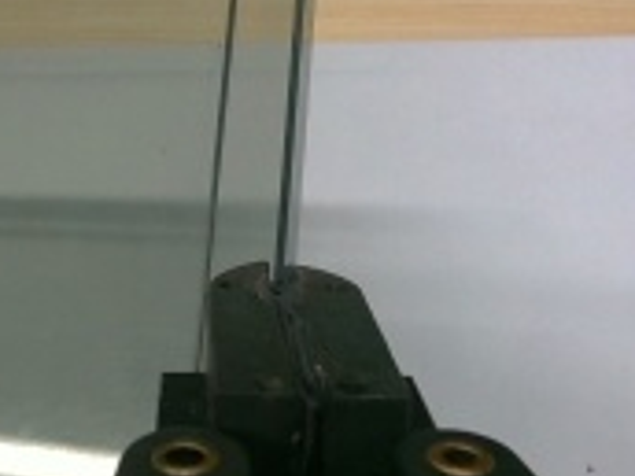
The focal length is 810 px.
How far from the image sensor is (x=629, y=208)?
0.180 metres

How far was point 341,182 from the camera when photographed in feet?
0.624

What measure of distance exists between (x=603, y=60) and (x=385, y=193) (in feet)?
0.211

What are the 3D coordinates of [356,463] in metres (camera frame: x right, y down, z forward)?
(0.003, 0.021, 0.076)

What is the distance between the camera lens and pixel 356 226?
0.182 meters

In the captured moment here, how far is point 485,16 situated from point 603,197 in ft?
0.297

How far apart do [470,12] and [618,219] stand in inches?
3.91

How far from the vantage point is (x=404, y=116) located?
0.659 ft

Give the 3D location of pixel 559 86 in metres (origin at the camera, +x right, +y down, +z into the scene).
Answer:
(0.056, -0.036, 0.202)

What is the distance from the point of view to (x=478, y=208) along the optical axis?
183 mm

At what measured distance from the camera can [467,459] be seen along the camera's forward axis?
7.2 cm

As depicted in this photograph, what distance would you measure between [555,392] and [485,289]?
0.026 m

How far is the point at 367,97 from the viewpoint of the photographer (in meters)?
0.205

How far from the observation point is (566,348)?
162 millimetres

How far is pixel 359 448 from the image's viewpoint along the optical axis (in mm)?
76

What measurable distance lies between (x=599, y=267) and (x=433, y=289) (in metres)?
0.033

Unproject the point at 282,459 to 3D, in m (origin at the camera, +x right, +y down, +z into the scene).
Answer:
(-0.003, 0.021, 0.076)
